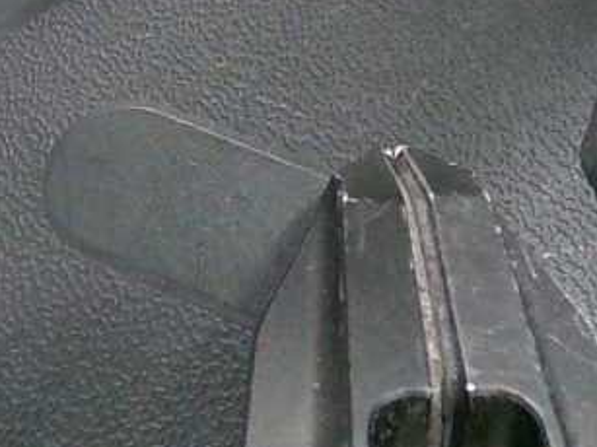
depth reading for the spot at 51,179 ... 0.11 m
depth at the ribbed lid @ 102,57 ... 0.12 m
the spot at 92,374 depth (from camera) ... 0.10 m
the spot at 177,49 z-depth ... 0.11 m
